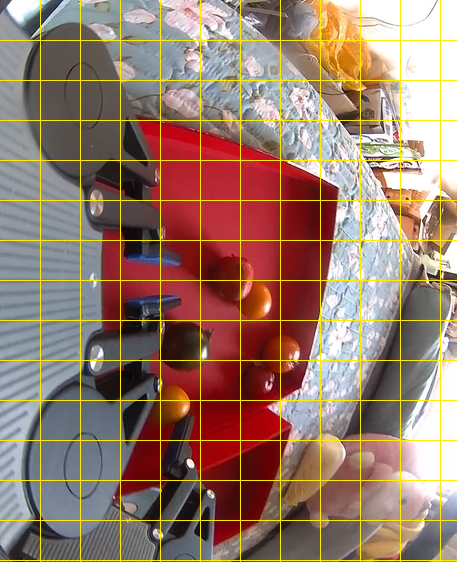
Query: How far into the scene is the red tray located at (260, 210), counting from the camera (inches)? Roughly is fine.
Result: 9 in
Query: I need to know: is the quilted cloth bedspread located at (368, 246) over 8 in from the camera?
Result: Yep
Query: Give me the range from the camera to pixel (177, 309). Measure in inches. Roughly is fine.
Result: 8 in
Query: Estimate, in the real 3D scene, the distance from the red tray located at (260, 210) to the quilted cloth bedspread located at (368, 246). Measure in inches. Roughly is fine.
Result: 10 in
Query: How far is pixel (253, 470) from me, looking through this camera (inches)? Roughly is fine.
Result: 11 in
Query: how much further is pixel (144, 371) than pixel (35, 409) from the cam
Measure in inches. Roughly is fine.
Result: 2 in
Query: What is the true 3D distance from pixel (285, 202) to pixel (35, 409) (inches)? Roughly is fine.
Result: 10 in
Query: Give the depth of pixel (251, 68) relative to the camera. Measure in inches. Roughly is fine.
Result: 7 in
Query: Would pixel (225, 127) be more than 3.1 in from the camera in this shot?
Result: Yep
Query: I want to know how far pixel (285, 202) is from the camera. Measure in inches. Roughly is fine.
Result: 10 in
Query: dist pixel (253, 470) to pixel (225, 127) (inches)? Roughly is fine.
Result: 15 in
